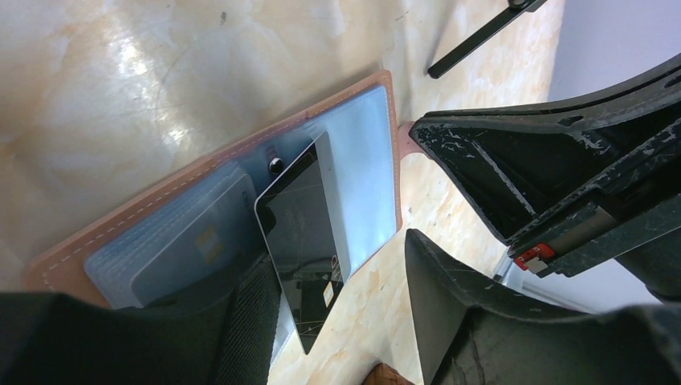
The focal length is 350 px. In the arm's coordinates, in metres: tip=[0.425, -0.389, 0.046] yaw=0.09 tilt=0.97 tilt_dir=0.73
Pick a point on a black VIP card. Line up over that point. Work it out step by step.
Black VIP card: pixel (291, 210)
Going straight down, the gripper lands at: (328, 230)
Offset right in the picture ≈ -0.023 m
Offset up in the picture ≈ 0.018 m
Picture right, in the arm's axes = (cos(yaw), sin(yaw)) = (cos(0.09), sin(0.09)) = (0.996, 0.090)
Picture up, in the arm's axes = (-sin(yaw), cos(yaw)) = (-0.090, 0.996)
Move = offset right * picture right + offset up * picture up = -0.023 * (0.996, 0.090) + 0.018 * (-0.090, 0.996) = (-0.025, 0.016) m
New position = tip + move = (0.425, -0.389) + (-0.025, 0.016) = (0.400, -0.373) m
Distance to move = sqrt((-0.025)^2 + 0.016^2) = 0.030 m
Lined up already (within 0.02 m)? 0.030 >= 0.02, so no
